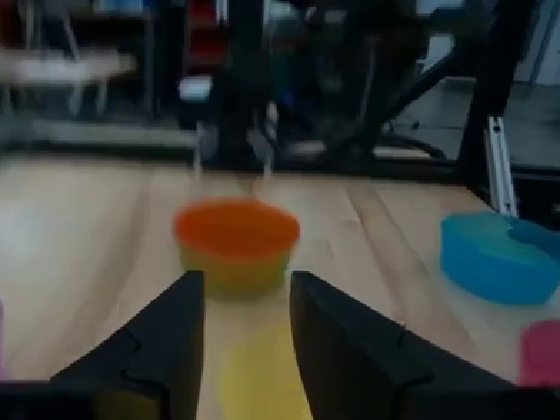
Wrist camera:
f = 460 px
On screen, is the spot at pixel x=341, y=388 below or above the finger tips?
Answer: below
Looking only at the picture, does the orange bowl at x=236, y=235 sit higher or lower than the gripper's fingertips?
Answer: higher
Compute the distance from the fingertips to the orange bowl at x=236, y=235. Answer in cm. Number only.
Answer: 37.5
